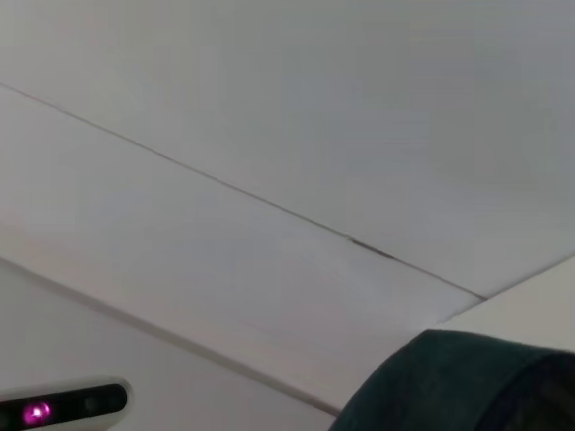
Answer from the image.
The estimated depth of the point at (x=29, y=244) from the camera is 98 centimetres.
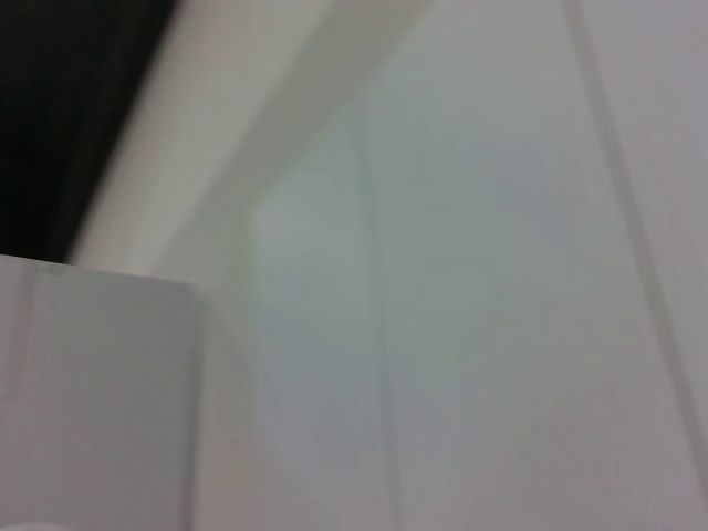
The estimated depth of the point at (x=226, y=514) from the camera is 112 centimetres.
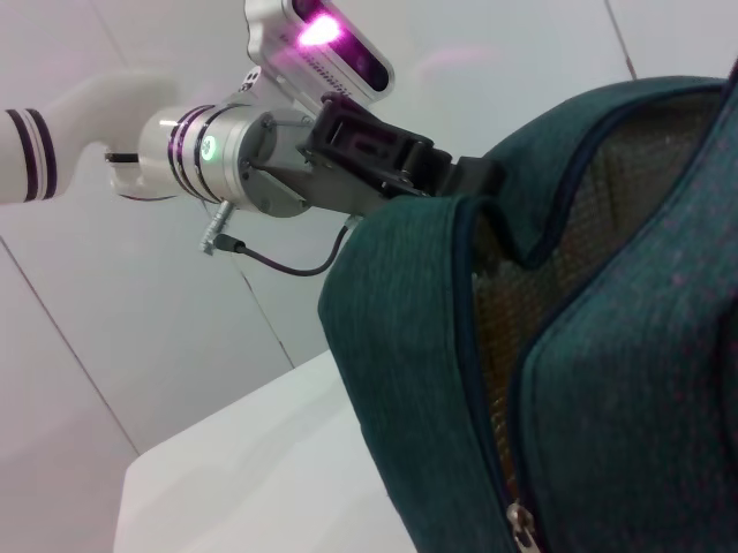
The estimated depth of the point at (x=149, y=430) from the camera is 133 centimetres.
